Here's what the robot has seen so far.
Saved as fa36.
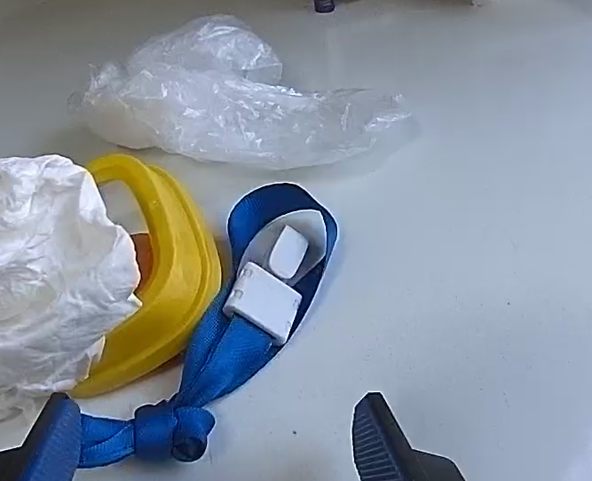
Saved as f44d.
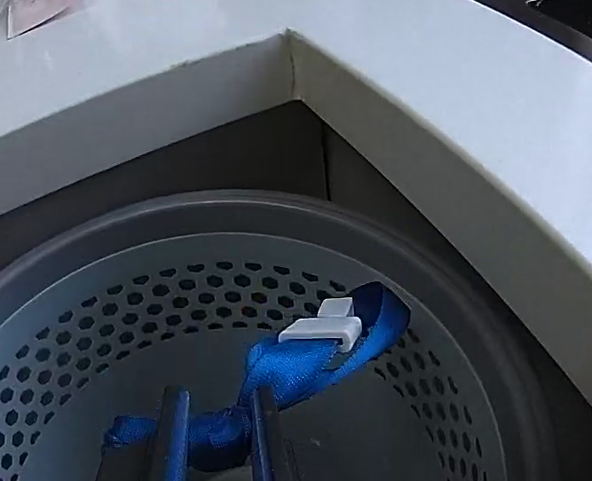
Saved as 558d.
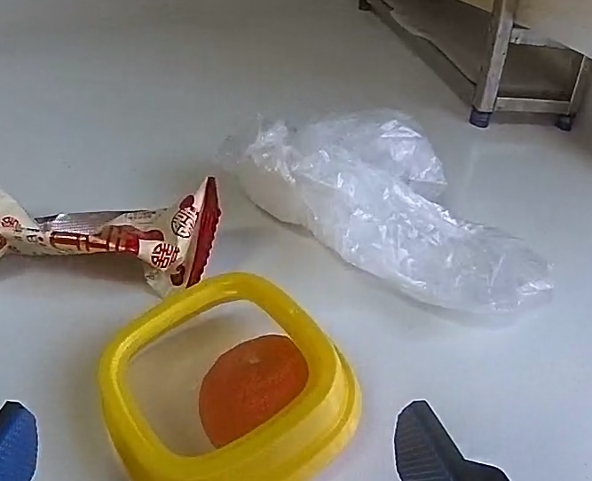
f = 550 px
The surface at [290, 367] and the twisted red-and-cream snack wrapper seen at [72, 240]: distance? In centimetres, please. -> 8.8
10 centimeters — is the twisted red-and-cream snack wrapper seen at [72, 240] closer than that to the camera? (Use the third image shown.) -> no
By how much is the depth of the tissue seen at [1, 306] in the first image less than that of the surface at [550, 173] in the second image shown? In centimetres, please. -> 3.7
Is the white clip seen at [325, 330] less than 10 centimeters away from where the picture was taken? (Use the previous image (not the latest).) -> no
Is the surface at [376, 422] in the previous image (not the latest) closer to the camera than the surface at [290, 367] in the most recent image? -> no
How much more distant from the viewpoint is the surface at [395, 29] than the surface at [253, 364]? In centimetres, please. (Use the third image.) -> 27.1
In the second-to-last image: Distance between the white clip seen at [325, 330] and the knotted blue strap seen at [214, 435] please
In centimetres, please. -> 4.1
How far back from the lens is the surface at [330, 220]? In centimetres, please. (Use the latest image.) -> 19.5
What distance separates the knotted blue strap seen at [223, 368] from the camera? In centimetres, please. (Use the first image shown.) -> 14.2
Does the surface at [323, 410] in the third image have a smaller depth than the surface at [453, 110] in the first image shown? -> yes
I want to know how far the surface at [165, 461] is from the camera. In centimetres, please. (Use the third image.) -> 12.7
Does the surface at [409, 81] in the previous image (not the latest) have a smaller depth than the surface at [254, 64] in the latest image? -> yes
